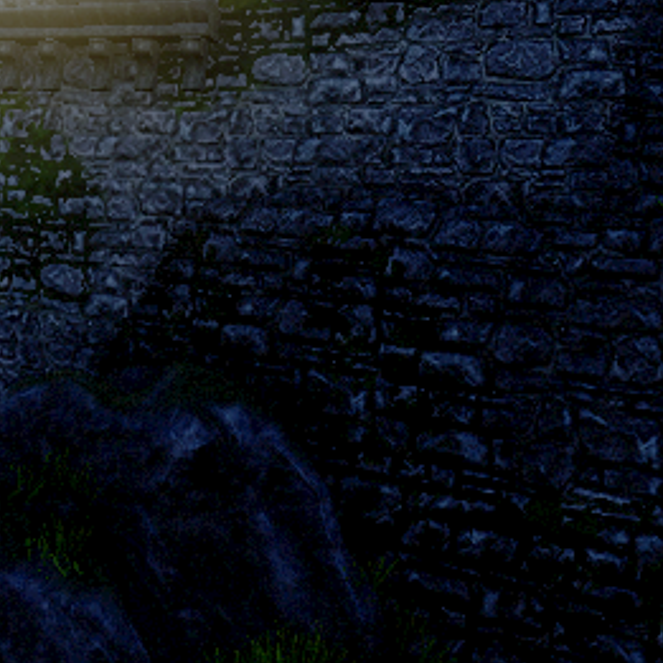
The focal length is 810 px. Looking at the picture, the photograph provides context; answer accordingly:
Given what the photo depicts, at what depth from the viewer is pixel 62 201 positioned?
13185mm

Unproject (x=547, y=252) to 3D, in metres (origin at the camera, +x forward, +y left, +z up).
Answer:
(10.96, -2.73, 1.10)

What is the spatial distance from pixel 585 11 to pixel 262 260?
18.3ft

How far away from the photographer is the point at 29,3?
1298 cm

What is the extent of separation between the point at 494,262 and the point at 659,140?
254cm

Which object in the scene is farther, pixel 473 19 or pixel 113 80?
pixel 113 80

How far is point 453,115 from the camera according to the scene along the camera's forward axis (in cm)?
1145

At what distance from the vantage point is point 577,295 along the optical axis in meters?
10.8

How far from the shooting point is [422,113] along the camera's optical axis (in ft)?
37.9

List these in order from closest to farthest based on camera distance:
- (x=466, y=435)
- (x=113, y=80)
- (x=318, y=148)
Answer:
(x=466, y=435)
(x=318, y=148)
(x=113, y=80)

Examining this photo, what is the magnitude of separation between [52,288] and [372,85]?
6267 mm

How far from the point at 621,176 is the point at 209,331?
19.8ft

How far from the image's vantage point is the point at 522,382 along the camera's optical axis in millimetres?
10911

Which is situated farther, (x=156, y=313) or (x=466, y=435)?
(x=156, y=313)

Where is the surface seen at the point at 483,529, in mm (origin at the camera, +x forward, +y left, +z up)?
(10750, -1774, -2317)

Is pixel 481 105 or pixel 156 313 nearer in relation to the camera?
pixel 481 105

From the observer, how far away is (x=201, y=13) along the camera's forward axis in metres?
11.8

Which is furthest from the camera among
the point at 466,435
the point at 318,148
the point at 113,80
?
the point at 113,80

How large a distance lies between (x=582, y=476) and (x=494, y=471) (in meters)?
1.01

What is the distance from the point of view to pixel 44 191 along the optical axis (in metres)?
13.3

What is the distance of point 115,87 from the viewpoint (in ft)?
42.1

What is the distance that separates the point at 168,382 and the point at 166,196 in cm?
358

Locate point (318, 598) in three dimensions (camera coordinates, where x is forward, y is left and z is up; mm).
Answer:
(10368, 231, -3095)
